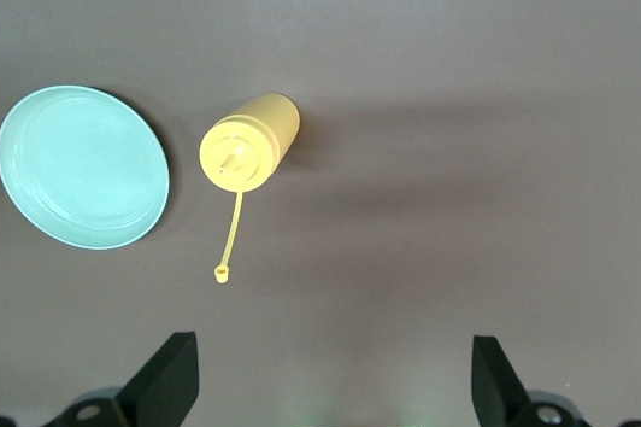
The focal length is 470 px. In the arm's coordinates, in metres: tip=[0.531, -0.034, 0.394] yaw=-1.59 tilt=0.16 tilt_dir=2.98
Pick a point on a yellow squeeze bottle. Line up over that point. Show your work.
Yellow squeeze bottle: at (245, 146)
Spot straight below the gripper: (365, 133)
Error right in the picture ≈ -0.092 m
Error up in the picture ≈ 0.023 m (as if seen from straight overhead; perspective puts the point's pixel below the landing spot)
Picture right, in the arm's axes = (cos(yaw), sin(yaw)) = (cos(-1.59), sin(-1.59)) = (-0.019, -1.000)
Picture up, in the arm's axes = (-sin(yaw), cos(yaw)) = (1.000, -0.019)
Move = error right × picture right + error up × picture up = -0.092 × (-0.019, -1.000) + 0.023 × (1.000, -0.019) = (0.025, 0.092) m
New position = tip + move = (0.531, -0.034) + (0.025, 0.092) = (0.556, 0.058) m
Length of the move = √(0.025² + 0.092²) = 0.095 m
Lined up before moving (within 0.02 m)? 0.095 ≥ 0.02, so no
